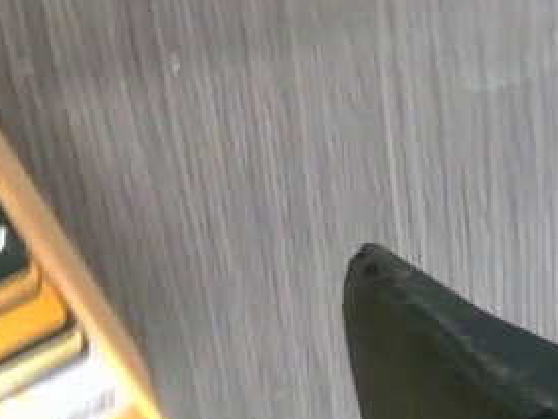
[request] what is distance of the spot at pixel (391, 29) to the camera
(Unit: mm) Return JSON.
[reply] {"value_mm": 224}
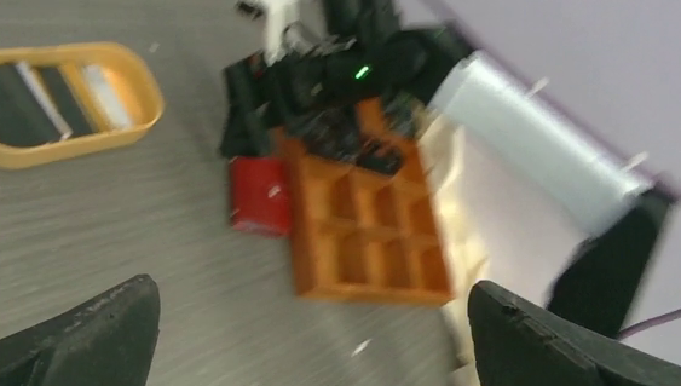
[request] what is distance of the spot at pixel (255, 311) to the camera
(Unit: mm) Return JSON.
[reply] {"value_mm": 579}
